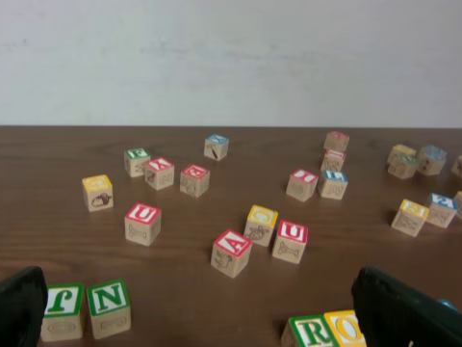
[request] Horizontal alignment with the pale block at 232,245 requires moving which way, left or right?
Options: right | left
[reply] right
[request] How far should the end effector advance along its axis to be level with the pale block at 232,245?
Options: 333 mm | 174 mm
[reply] 174 mm
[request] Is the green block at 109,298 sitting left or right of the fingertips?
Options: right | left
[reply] left
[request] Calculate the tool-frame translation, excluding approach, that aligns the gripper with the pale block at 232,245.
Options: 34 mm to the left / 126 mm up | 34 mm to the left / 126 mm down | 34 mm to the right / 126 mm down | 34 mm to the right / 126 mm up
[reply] 34 mm to the right / 126 mm down
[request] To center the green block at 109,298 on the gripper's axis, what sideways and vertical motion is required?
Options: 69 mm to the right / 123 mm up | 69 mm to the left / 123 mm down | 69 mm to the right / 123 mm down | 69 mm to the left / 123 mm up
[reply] 69 mm to the left / 123 mm down
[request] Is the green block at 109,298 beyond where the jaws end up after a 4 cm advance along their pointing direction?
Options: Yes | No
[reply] Yes
